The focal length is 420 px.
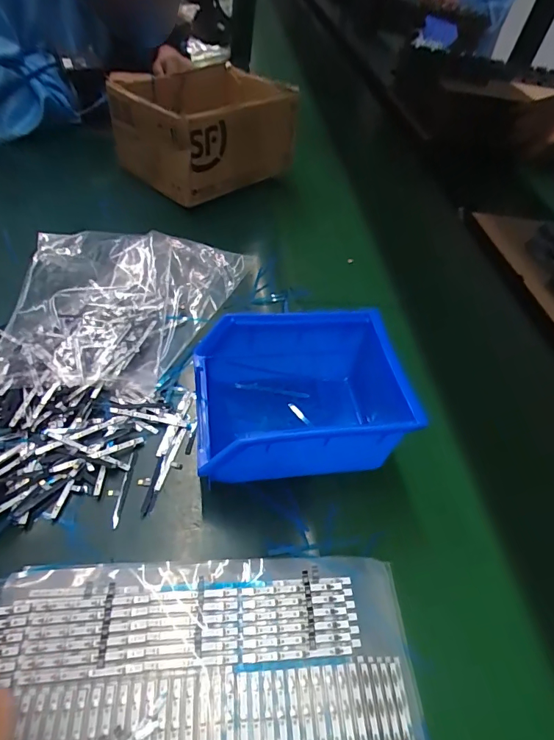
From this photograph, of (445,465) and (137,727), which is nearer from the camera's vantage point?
(137,727)

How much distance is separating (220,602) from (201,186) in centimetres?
45.7

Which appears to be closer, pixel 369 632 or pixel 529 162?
pixel 369 632

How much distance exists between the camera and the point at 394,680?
232mm

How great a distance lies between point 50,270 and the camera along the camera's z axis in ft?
1.20

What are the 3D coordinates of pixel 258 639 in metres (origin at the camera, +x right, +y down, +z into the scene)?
(-0.010, 0.149, 0.233)

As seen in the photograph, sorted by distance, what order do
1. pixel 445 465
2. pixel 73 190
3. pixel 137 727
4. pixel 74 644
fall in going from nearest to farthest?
pixel 137 727 → pixel 74 644 → pixel 445 465 → pixel 73 190

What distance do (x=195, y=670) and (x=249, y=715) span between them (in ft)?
0.11

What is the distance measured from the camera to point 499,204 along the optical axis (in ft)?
2.88

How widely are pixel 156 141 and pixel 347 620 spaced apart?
1.752 feet

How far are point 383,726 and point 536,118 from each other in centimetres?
96.5

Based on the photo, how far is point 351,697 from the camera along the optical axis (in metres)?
0.22

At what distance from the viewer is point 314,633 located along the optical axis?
237mm

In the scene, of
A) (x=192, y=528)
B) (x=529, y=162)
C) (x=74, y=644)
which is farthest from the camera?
(x=529, y=162)

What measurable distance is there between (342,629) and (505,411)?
15.40 inches

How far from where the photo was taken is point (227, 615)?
0.786 feet

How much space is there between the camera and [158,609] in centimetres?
23.7

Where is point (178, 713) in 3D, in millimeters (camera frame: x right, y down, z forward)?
(-49, 168, 207)

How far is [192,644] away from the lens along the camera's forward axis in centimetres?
22.9

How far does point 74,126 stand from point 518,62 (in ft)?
3.60

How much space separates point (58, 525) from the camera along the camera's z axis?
26.7 centimetres

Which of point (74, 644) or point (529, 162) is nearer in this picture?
point (74, 644)

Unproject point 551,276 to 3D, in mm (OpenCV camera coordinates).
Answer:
(357, -121, 549)
